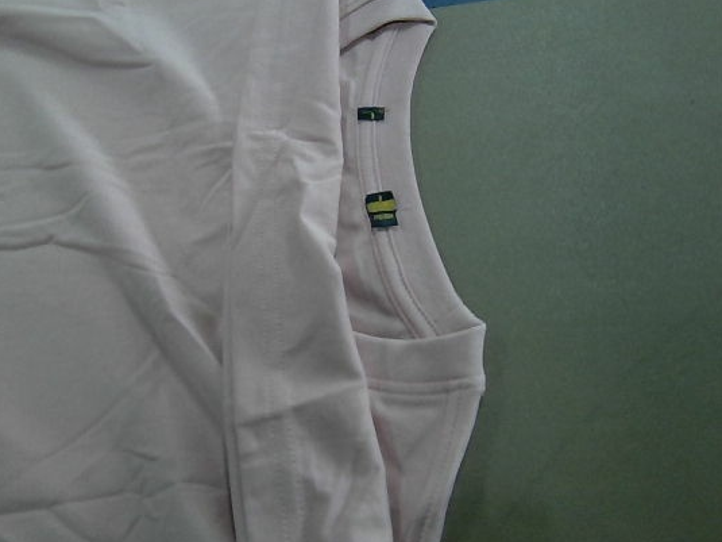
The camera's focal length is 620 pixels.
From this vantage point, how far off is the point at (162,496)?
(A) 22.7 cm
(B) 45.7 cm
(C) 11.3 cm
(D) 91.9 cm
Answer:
A
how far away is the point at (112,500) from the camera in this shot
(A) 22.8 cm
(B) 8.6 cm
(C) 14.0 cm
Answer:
A
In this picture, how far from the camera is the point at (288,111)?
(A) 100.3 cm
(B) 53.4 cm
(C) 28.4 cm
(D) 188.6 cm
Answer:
C
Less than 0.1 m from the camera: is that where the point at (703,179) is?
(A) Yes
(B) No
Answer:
B
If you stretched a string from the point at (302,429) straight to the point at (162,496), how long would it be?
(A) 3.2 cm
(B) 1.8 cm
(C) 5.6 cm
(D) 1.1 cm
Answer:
C
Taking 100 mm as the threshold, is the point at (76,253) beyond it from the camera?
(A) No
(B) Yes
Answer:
B
